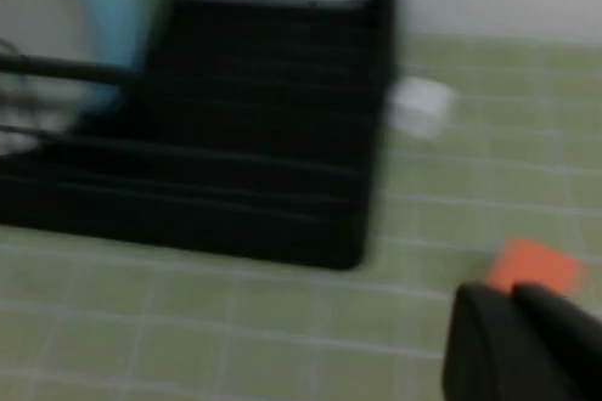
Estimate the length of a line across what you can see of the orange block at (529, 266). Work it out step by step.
True size ≈ 5.1 cm
Endpoints: (493, 265), (581, 268)
Size in the image = √((581 − 493)² + (268 − 265)²) = 88 px
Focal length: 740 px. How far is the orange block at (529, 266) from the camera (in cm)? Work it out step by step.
Distance from the camera = focal length × true size / size in the image = 740 × 5.1 / 88 = 42.9 cm
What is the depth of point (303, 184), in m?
0.463
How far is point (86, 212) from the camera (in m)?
0.457
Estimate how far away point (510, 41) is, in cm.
61.3
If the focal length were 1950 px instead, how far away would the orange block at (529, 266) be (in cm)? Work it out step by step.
Distance from the camera = focal length × true size / size in the image = 1950 × 5.1 / 88 = 113.0 cm
